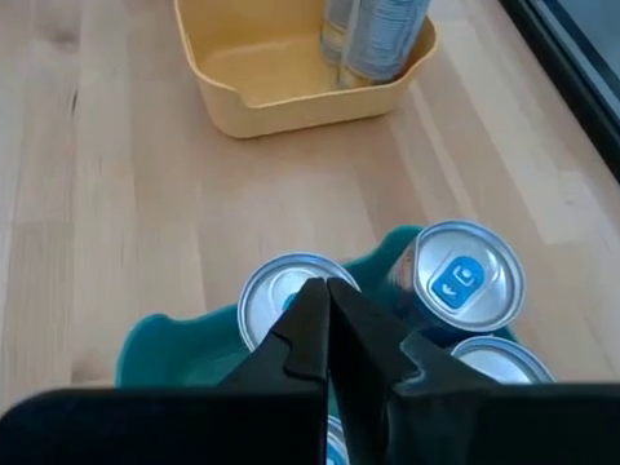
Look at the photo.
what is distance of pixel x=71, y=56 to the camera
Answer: Approx. 15.8 inches
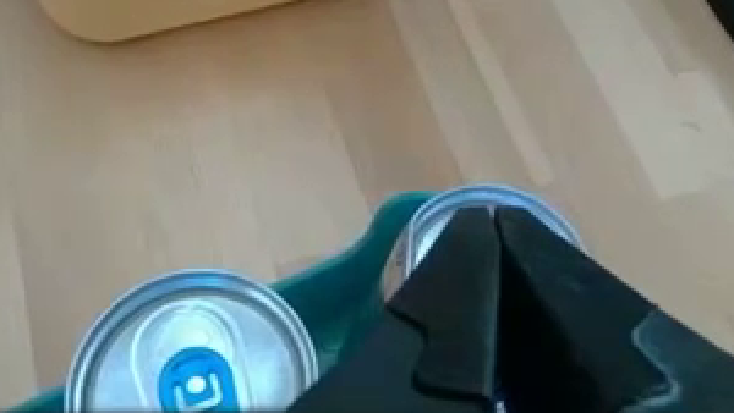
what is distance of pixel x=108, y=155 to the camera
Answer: Approx. 13.6 inches
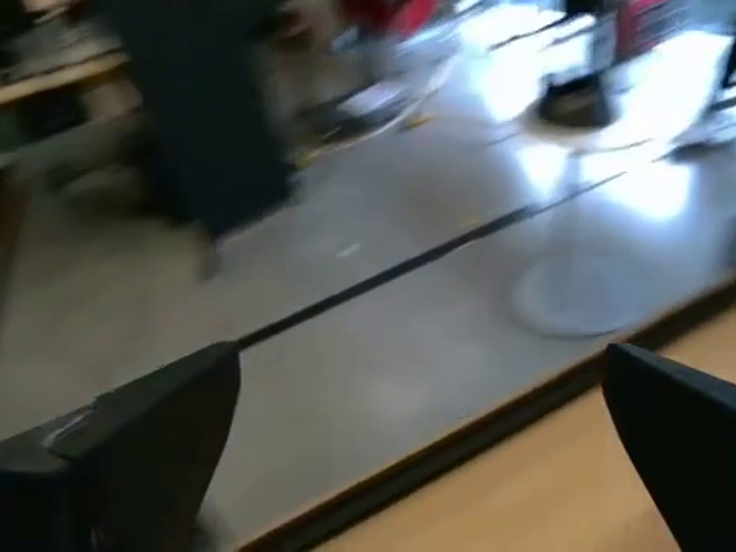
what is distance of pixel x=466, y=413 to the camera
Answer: Approx. 56.5 inches
